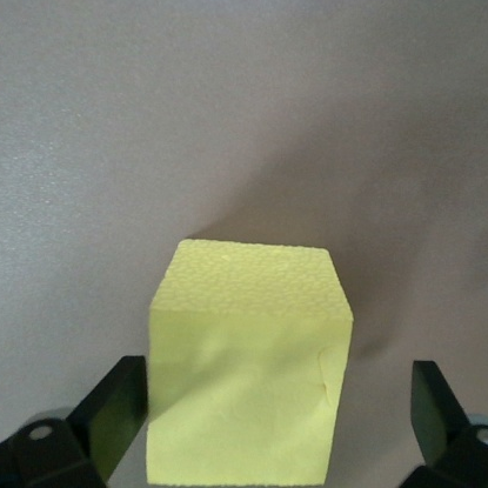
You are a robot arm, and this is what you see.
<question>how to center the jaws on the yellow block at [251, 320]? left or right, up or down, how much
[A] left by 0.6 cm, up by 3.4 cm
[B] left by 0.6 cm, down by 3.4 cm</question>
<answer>A</answer>
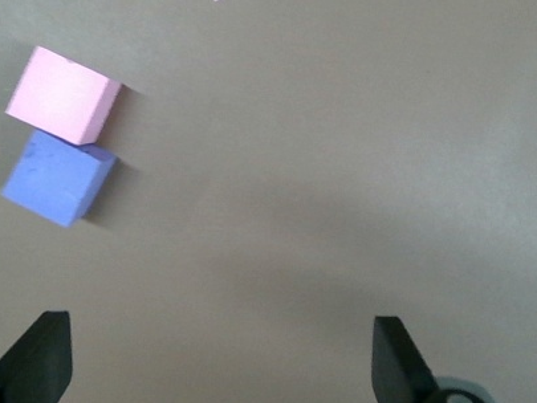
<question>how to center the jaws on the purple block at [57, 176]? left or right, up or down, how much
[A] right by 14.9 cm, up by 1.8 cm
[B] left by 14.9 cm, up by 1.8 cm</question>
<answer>B</answer>
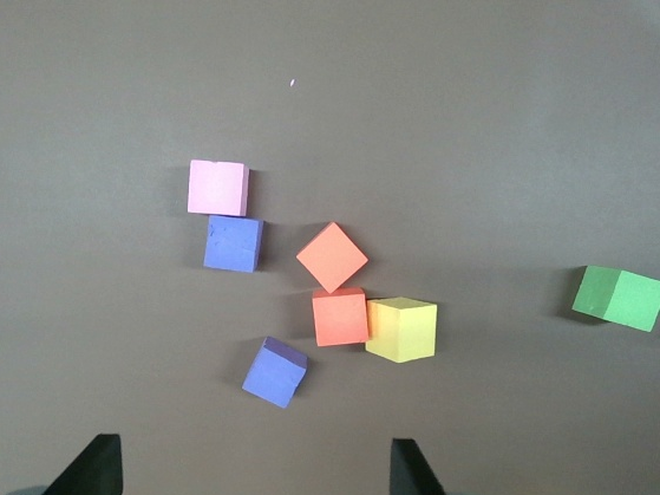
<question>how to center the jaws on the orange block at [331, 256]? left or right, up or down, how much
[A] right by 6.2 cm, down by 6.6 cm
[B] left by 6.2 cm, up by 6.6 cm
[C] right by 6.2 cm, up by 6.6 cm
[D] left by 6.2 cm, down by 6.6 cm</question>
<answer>C</answer>
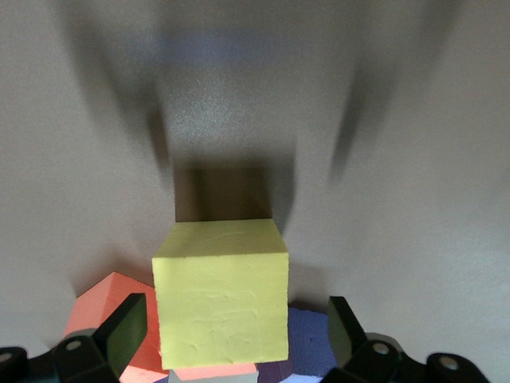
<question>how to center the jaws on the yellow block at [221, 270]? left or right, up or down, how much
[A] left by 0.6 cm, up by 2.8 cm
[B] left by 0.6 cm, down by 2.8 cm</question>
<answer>A</answer>
